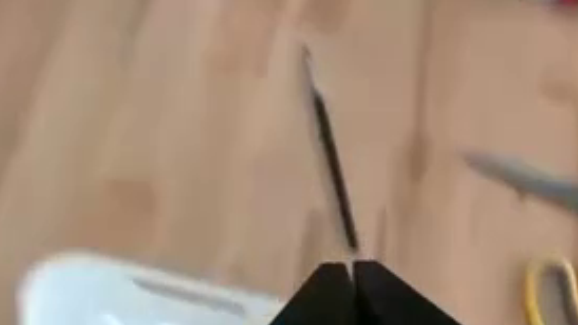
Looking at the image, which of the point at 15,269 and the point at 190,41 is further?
the point at 190,41

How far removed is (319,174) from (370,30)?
11.3 cm

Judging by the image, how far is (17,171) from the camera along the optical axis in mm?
409

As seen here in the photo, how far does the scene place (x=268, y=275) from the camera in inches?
15.55

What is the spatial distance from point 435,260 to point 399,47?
0.149 meters

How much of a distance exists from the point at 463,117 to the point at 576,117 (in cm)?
7.9

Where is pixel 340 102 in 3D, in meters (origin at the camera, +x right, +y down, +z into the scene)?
(0.033, -0.039, 0.445)

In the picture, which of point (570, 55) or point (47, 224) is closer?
point (47, 224)

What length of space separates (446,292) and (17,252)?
248mm

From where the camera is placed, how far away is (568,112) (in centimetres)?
45.5

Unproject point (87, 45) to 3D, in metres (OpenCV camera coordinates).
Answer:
(-0.130, -0.075, 0.447)

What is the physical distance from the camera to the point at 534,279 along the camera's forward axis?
397 mm

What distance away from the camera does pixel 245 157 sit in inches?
16.72

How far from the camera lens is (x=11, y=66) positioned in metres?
0.437

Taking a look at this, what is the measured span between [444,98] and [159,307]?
225mm

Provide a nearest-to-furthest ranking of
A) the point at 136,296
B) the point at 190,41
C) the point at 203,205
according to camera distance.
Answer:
the point at 136,296
the point at 203,205
the point at 190,41

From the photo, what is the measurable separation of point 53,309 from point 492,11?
34.8 cm

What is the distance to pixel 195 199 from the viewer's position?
0.411 meters

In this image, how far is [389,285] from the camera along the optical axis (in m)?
0.095

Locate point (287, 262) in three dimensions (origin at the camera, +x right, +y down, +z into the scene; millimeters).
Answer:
(-1, 58, 399)

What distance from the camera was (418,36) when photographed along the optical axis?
18.54 inches

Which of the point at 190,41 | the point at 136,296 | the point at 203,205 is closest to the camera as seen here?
the point at 136,296

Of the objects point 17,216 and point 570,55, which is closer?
point 17,216
